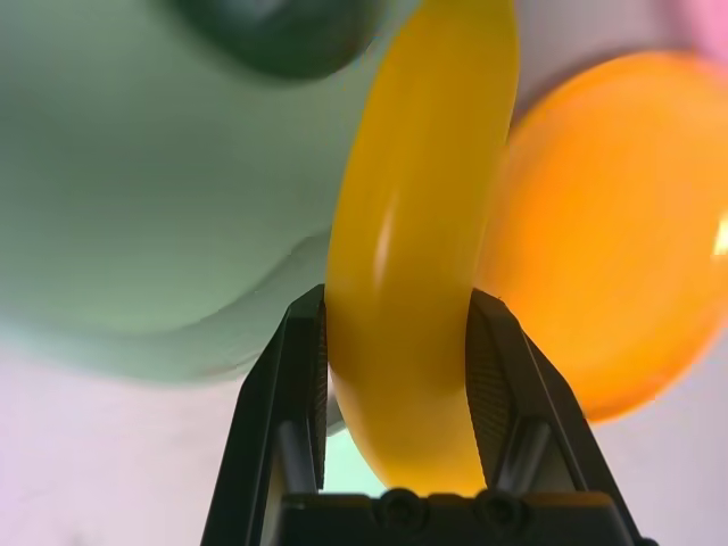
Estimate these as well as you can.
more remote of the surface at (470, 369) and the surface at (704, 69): The surface at (704, 69)
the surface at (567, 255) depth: 23.2 centimeters
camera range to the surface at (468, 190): 10.0 centimeters
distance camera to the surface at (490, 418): 9.8 centimeters
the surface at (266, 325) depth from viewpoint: 20.7 centimeters
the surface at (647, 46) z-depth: 21.6 centimeters
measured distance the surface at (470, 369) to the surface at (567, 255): 14.7 centimeters
